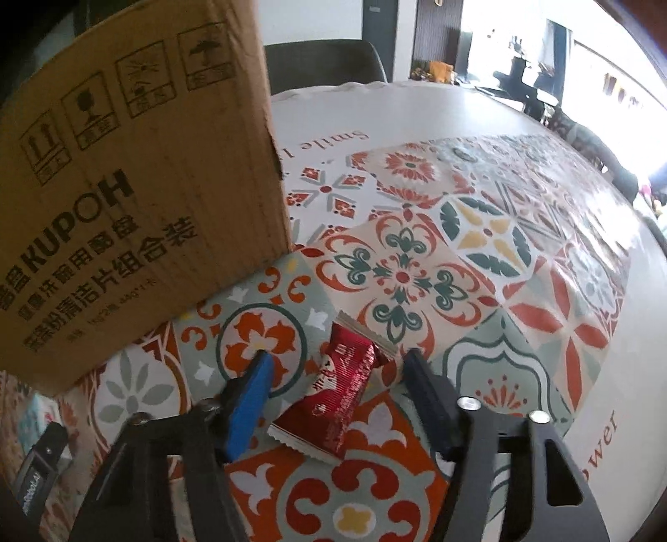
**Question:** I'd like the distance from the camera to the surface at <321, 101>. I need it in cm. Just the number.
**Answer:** 33.7

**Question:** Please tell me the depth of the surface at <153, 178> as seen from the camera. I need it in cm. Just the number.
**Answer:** 7.0

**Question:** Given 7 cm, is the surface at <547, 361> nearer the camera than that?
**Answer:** Nope.

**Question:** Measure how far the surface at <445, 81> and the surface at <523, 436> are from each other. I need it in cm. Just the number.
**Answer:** 274.0

